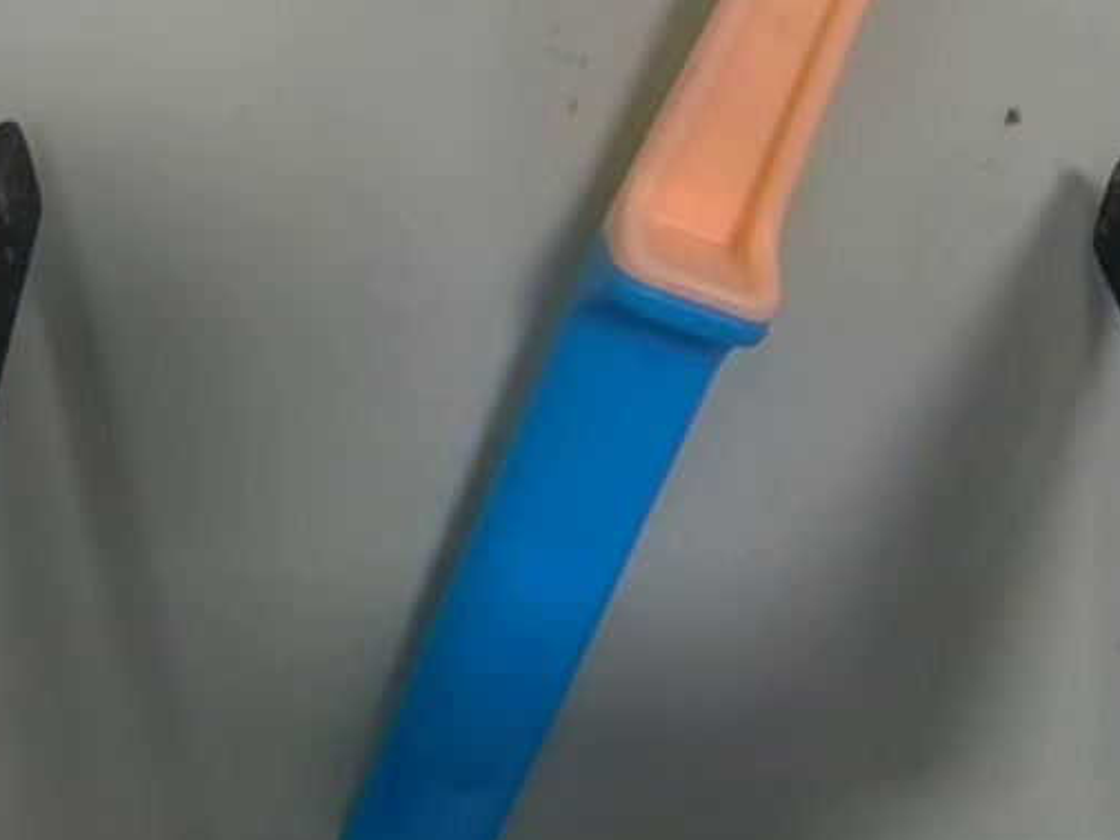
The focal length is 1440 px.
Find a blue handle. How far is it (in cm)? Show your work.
Location: (643, 343)
Edges: (453, 570), (592, 635)
Size in pixels = sqrt((592 - 453)^2 + (635 - 570)^2) = 153 px
Actual size ≈ 1.4 cm
Distance = focal length * actual size / size in pixels = 1440 * 1.4 / 153 = 13.2 cm
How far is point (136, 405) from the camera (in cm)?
13.7
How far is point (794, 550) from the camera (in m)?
0.143
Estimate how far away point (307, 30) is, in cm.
12.7
